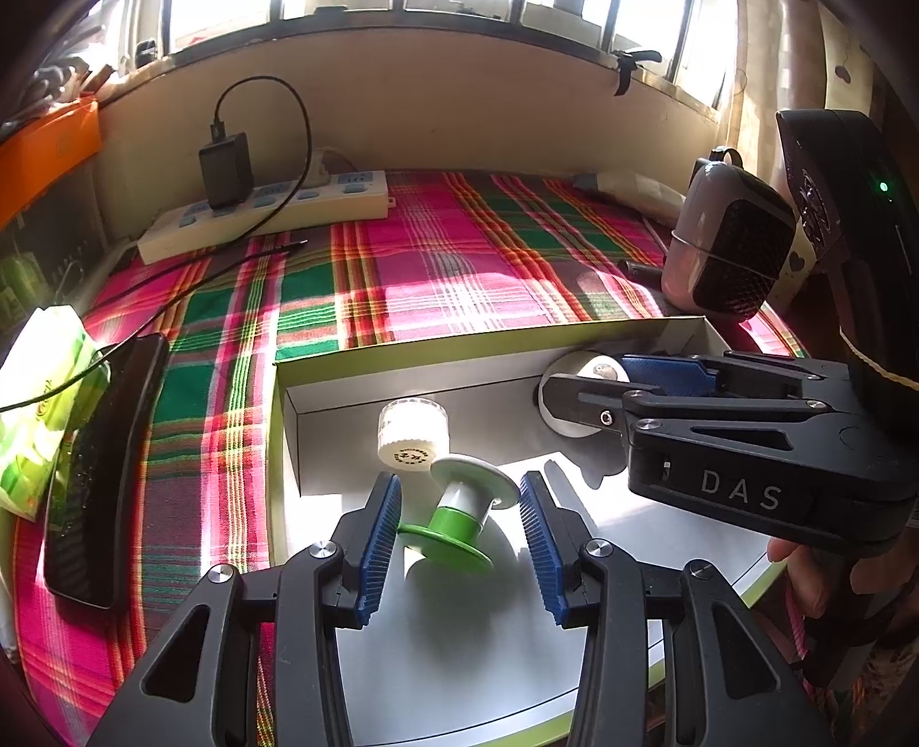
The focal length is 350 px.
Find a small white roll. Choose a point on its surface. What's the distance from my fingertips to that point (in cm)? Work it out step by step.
Where the fingertips would meet: pixel (458, 482), depth ≈ 13.1 cm
Small white roll: pixel (413, 434), depth ≈ 12.3 cm
Forward = object depth - fingertip depth = 12.3 - 13.1 = -0.8 cm
Right of the fingertips ≈ -1.6 cm
Down from the fingertips ≈ -1.9 cm
Distance = √(forward² + right² + down²) = √((-0.8)² + (-1.6)² + (-1.9)²) = 2.6 cm
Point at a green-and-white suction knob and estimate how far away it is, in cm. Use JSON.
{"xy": [474, 486], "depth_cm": 11.0}
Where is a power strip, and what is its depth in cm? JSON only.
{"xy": [359, 195], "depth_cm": 26.1}
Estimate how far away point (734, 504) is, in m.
0.06
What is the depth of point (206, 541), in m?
0.11
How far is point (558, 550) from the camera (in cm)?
7.7
